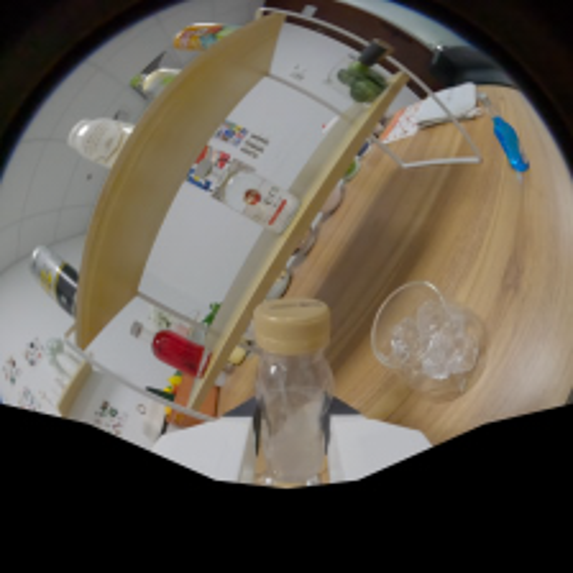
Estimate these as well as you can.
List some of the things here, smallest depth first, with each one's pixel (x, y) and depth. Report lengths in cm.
clear glass bowl: [438, 346]; 11.4 cm
white bottle: [246, 193]; 16.8 cm
red bottle: [172, 349]; 21.1 cm

